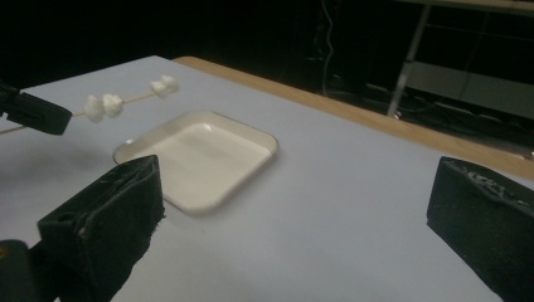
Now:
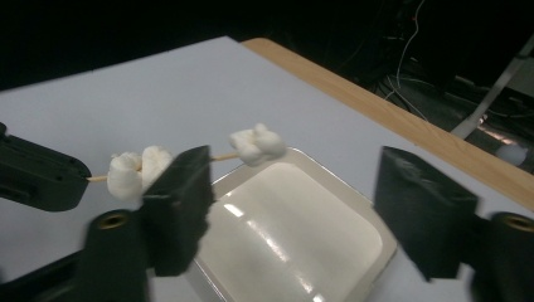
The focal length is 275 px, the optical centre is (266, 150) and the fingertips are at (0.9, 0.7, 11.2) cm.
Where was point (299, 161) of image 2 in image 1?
[212, 120]
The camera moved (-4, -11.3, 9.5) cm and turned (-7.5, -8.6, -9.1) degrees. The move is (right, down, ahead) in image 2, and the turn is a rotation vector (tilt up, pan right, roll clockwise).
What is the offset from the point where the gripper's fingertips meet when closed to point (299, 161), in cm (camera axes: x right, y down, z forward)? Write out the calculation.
Match in image 1: (212, 120)
Lens distortion: small
With the camera's turn undone = (212, 120) rotated by (7.5, 8.6, 9.1) degrees = (261, 79)
Disparity in y = 79 - 161 = -82 px
Pixels from centre = 79 - 150 = -71 px
Depth = (focal length · move down - pixels from centre · move ahead) / disparity = (275 · (-11.3) - (-71) · 9.5) / (-82) = (-3107.5 - (-674.5)) / (-82) = -2433 / (-82) = 29.7 cm
Right of the camera = (x - centre x) · depth / focal length = (299 - 266) · 29.7 / 275 = 3.6 cm
Down from the camera = (y - centre y) · depth / focal length = (161 - 150) · 29.7 / 275 = 1.2 cm
Offset = (right, down, depth) - fingertips = (3.6, 1.2, 29.7) - (0.9, 0.7, 11.2) = (2.7, 0.5, 18.5) cm
Would closing now pinch that exact spot? no
